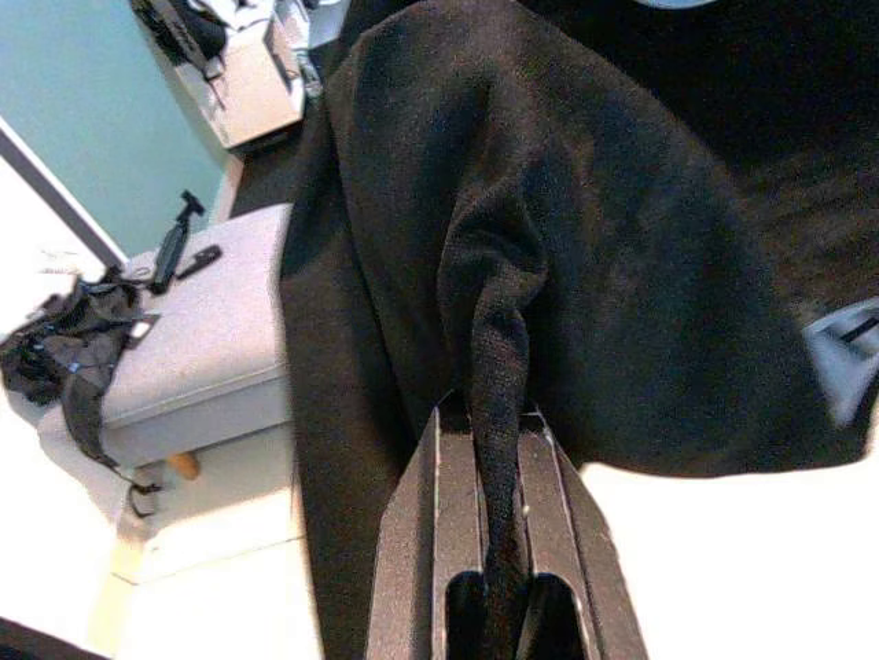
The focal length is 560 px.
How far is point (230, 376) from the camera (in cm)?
92.8
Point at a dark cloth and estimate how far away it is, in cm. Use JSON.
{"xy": [514, 233], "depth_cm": 9.4}
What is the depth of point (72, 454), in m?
1.021
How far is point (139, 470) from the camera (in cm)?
111.5
